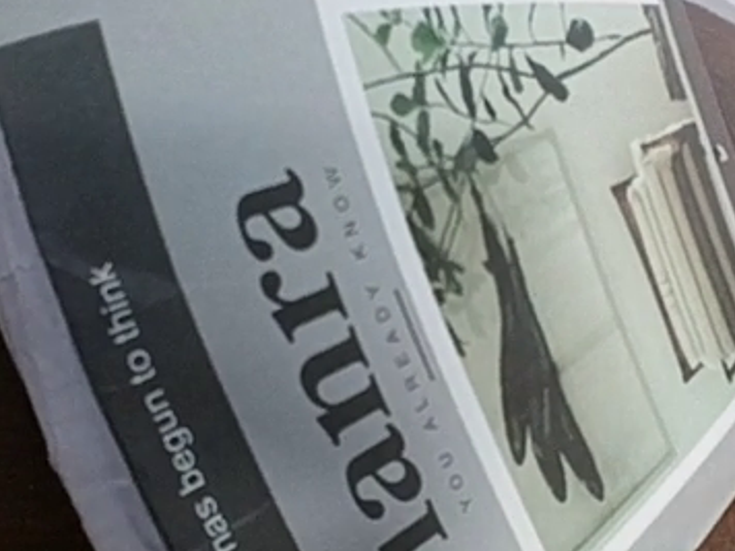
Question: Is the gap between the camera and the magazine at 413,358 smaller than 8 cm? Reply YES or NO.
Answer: NO

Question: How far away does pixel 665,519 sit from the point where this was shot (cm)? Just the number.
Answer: 15.3

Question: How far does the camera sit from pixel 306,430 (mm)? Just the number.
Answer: 108

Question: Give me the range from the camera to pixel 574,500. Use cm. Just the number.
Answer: 13.7

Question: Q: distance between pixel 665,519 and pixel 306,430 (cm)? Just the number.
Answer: 10.1

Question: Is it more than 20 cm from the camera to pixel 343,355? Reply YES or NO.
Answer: NO

